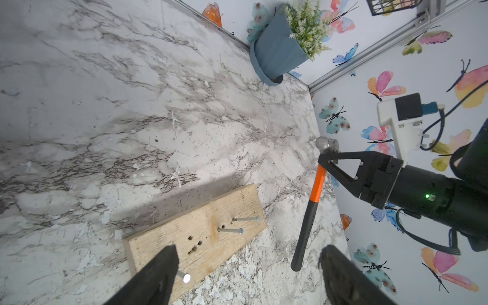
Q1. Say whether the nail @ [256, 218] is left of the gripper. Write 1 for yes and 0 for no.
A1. 0

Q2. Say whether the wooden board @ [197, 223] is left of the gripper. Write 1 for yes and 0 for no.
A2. 1

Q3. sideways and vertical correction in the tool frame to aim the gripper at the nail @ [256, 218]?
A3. You'd move 1.6 cm right and 11.3 cm down.

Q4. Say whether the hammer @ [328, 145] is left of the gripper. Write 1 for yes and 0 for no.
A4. 0

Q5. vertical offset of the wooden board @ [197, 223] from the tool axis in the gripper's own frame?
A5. The gripper should go 9.1 cm down.

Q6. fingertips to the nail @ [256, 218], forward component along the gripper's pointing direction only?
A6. 13.2 cm more.

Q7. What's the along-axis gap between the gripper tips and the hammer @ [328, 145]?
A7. 18.1 cm in the pointing direction.

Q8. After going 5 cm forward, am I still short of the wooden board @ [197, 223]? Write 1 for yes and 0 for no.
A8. 1

